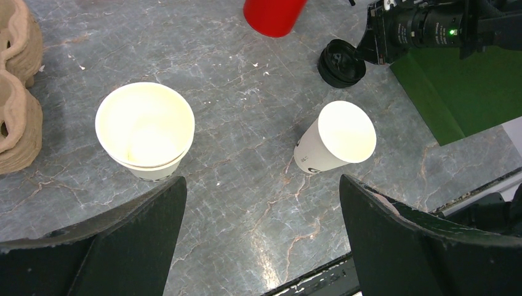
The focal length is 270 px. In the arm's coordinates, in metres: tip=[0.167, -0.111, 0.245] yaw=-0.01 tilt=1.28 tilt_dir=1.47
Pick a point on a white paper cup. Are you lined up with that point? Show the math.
White paper cup: at (336, 144)
Going straight down, the gripper lands at: (208, 226)
Offset right in the picture: about 0.143 m
Offset up in the picture: about 0.096 m
Picture right, in the arm's axes = (cos(yaw), sin(yaw)) = (cos(-0.01), sin(-0.01)) = (1.000, -0.010)
Picture up, in the arm's axes = (-sin(yaw), cos(yaw)) = (0.010, 1.000)
Move = offset right * picture right + offset up * picture up = 0.143 * (1.000, -0.010) + 0.096 * (0.010, 1.000) = (0.144, 0.095) m
Goal = tip + move = (0.167, -0.111) + (0.144, 0.095) = (0.311, -0.016) m
Distance to move = sqrt(0.144^2 + 0.095^2) = 0.173 m
Lined up (within 0.02 m)? 0.173 >= 0.02, so no
